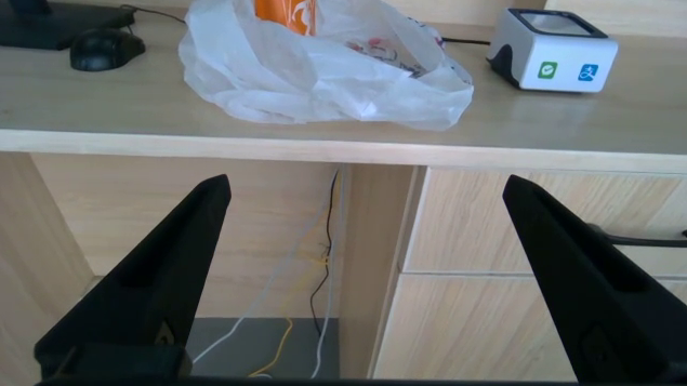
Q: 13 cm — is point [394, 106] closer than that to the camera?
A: no
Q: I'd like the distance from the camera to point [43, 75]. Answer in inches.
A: ~12.9 in
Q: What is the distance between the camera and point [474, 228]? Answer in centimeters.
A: ~32.2 cm
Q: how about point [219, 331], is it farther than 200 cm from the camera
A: no
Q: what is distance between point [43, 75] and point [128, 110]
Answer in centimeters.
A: ~13.2 cm
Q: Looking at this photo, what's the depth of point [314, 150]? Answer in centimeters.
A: ~25.9 cm
